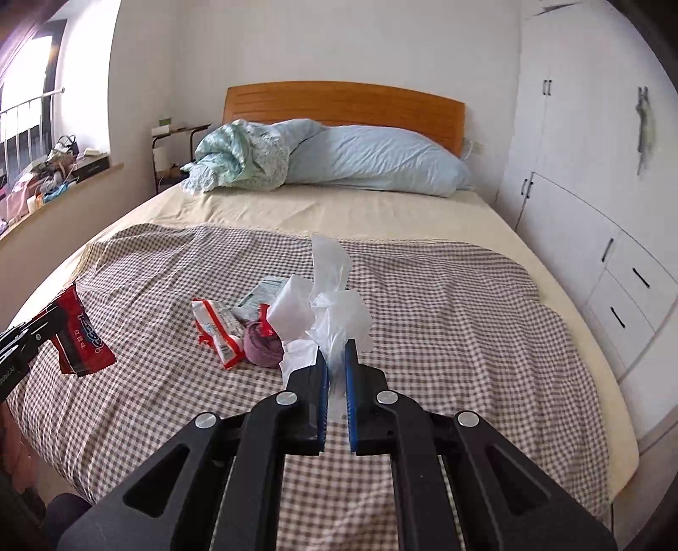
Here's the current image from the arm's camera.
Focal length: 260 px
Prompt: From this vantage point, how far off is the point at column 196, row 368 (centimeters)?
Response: It's about 36.5 centimeters away.

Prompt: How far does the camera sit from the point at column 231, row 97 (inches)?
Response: I'd say 58.5 inches.

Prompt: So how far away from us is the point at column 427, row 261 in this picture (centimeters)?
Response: Depth: 67.8 centimeters.

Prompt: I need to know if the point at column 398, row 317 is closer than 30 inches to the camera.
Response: Yep.

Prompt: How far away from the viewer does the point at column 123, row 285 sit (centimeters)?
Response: 47.3 centimeters, roughly.

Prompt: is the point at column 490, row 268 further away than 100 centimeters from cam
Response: Nope.

